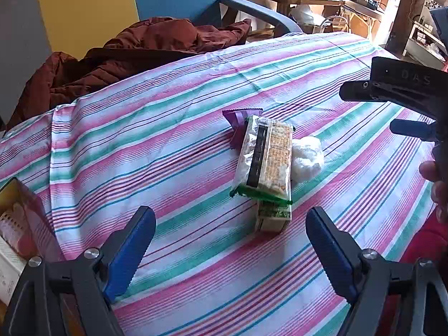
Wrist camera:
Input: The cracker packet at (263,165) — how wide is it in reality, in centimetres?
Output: Somewhere near 5.0 cm.
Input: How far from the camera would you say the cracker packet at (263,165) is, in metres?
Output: That's 0.203 m.
